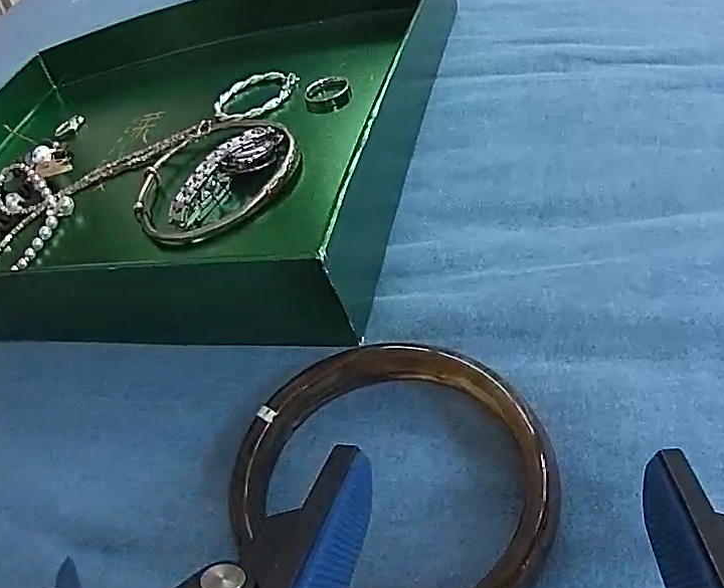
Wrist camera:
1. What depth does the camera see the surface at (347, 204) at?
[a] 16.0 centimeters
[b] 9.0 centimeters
a
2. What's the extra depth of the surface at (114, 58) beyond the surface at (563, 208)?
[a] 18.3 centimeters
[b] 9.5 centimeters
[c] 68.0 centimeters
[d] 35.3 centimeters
a
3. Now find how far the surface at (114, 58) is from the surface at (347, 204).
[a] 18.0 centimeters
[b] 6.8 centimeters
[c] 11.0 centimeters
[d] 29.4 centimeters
d
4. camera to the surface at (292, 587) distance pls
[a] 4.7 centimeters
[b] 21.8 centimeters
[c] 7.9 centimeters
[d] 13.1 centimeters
c
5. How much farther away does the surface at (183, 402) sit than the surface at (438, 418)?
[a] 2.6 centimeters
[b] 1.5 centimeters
a
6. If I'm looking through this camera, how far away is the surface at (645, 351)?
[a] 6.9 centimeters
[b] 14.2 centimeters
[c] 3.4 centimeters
b
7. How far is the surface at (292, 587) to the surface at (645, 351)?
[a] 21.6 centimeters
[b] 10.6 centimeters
b
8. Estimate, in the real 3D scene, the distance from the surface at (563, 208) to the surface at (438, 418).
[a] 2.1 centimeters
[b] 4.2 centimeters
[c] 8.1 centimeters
c
